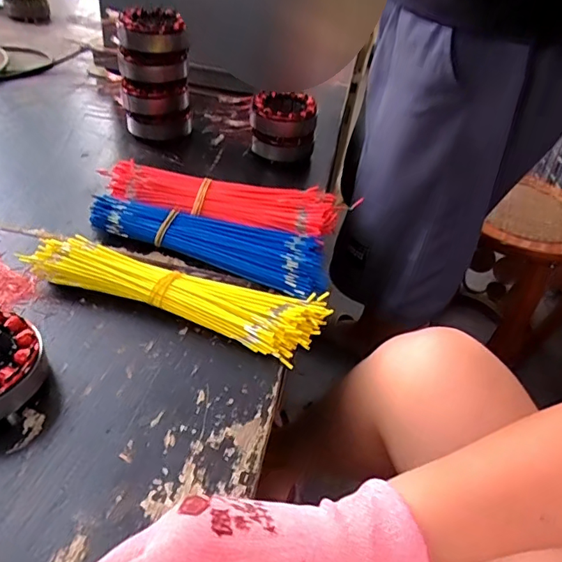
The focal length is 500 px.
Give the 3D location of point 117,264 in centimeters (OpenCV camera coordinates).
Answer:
(-14.6, -1.5, 44.7)

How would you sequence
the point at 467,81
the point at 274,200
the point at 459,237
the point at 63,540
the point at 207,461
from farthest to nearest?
1. the point at 459,237
2. the point at 274,200
3. the point at 467,81
4. the point at 207,461
5. the point at 63,540

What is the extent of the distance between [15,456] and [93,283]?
0.159m

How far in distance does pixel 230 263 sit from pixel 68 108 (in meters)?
0.450

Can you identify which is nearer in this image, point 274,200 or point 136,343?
point 136,343

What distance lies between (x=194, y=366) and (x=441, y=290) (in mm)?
373

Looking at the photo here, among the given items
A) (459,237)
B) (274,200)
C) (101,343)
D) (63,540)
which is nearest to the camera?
(63,540)

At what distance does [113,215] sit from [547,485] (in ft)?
1.423

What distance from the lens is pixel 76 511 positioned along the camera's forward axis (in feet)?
1.019

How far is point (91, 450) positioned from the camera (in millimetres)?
342

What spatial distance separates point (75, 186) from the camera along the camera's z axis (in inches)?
23.40

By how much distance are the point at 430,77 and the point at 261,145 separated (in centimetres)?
23.9

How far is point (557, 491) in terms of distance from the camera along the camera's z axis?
0.255 m

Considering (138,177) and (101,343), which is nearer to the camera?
(101,343)

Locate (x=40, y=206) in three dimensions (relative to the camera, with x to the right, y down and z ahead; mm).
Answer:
(-267, -83, 553)

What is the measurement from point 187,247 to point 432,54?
11.89 inches

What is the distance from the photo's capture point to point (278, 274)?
1.589ft

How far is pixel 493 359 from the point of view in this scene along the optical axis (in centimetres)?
40.4

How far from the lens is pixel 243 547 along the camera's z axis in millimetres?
199

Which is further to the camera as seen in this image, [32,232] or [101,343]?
[32,232]

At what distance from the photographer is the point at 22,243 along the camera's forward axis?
0.491 meters

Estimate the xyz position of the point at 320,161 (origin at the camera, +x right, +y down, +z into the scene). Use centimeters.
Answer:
(5.6, -17.0, 71.0)

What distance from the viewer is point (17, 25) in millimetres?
1018
